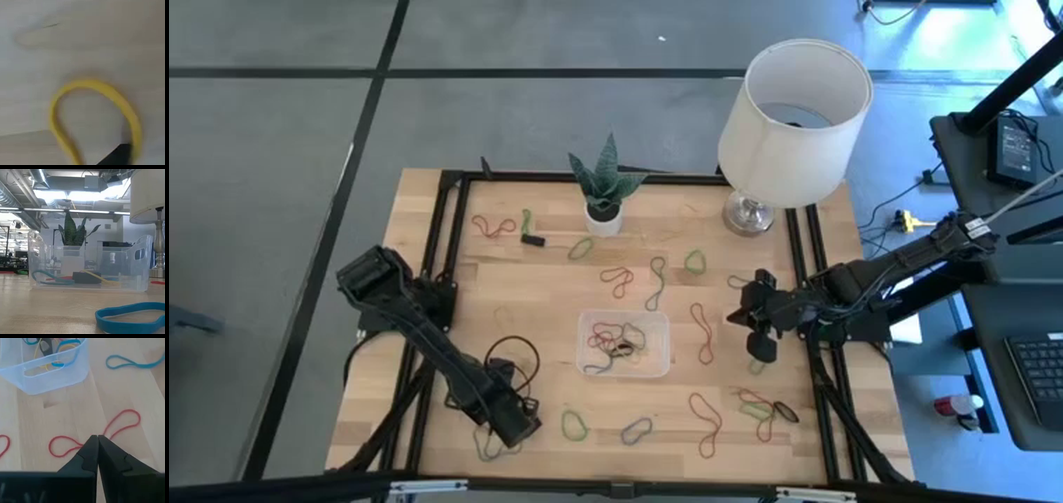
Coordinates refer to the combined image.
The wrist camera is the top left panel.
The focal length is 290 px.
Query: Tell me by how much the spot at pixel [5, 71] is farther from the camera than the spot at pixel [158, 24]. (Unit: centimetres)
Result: Approximately 2.0 cm.
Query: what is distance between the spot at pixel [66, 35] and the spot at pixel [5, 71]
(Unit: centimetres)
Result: Approximately 2.4 cm.
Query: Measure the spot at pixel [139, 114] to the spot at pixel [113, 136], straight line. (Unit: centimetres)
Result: Approximately 1.3 cm.
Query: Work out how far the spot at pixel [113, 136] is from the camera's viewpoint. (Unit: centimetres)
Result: Approximately 9.4 cm.
